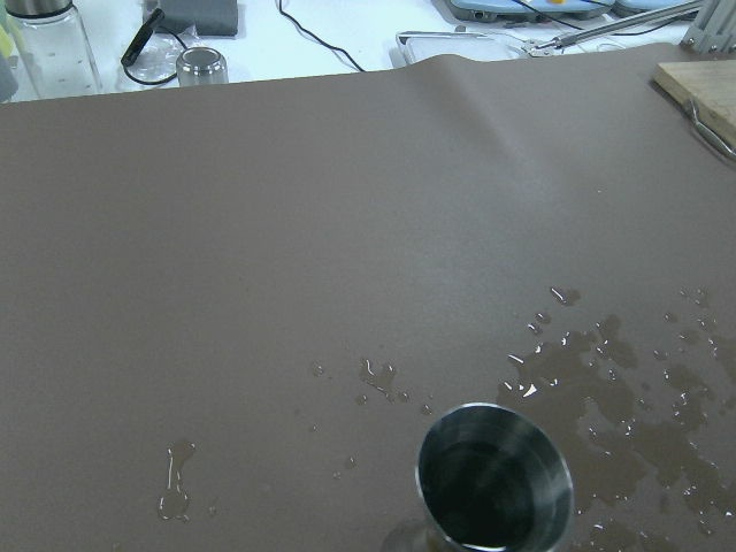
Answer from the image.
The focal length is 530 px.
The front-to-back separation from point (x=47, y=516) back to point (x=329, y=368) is 65 millimeters.
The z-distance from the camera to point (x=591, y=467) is 285 millimeters.
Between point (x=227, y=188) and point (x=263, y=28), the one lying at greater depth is point (x=263, y=28).
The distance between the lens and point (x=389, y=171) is 431 millimeters.
